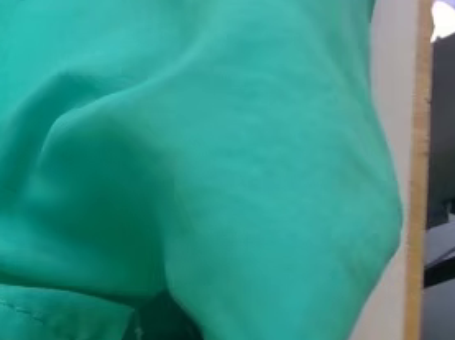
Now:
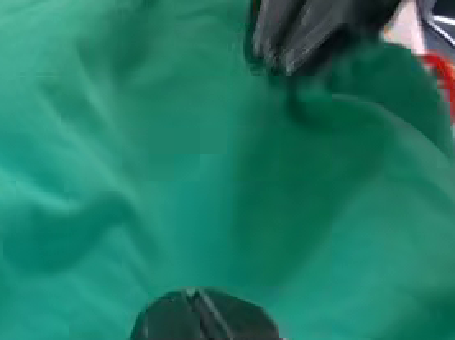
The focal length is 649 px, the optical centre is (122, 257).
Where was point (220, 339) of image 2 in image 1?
on the gripper
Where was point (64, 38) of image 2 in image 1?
out of view
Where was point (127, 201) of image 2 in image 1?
out of view
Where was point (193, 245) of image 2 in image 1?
out of view
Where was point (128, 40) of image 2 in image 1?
out of view
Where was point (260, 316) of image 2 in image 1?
on the gripper
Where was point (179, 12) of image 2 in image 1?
out of view
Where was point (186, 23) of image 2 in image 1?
out of view
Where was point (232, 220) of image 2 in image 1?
out of view
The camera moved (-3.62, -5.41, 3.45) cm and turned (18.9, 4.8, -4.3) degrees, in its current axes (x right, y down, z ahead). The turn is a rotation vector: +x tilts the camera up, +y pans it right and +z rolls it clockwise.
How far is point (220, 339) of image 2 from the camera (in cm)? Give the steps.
Same point in image 1: it moves with the camera, so can't triangulate
Depth ≈ 7.4 cm
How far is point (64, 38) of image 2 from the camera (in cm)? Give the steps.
Same point in image 1: out of view, so can't triangulate
Depth ≈ 17.5 cm
